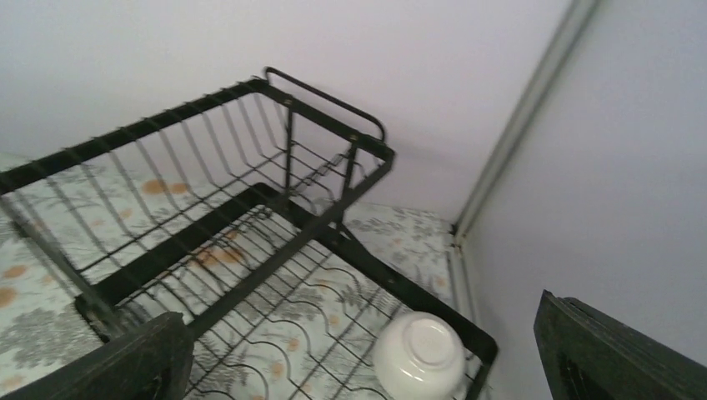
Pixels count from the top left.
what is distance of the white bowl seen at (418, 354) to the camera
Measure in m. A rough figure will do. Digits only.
0.39
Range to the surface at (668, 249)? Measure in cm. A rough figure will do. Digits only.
28
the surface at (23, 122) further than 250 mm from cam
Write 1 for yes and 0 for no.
1
